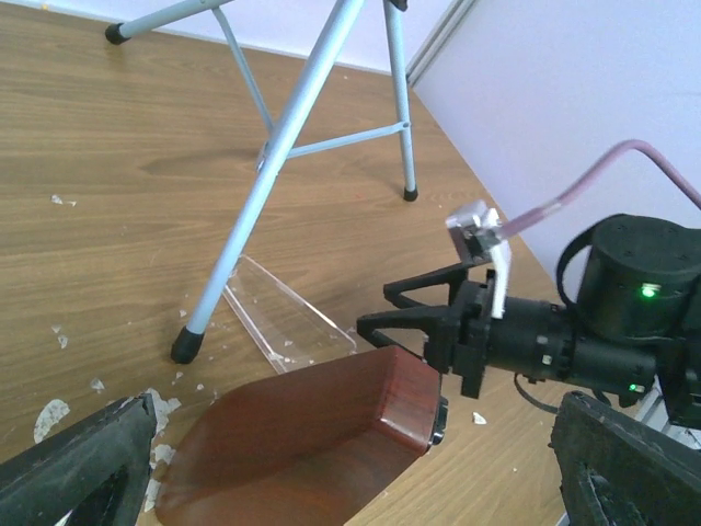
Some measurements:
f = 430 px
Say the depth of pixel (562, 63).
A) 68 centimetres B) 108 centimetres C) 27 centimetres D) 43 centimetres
A)
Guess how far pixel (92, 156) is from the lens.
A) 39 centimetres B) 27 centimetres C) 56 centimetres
A)
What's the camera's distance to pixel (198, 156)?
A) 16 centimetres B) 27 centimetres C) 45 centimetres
C)
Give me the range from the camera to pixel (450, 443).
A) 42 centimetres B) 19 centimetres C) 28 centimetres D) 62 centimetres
A)
